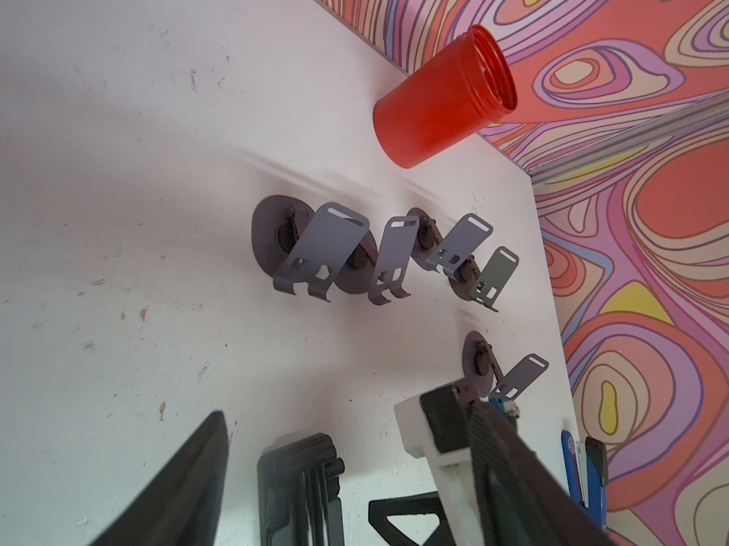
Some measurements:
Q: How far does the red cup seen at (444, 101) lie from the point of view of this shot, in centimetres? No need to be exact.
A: ~40cm.
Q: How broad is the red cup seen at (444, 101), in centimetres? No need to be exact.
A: ~10cm.
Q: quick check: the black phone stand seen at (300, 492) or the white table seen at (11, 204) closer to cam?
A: The white table.
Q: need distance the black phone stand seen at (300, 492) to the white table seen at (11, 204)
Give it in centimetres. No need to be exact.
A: ~27cm.
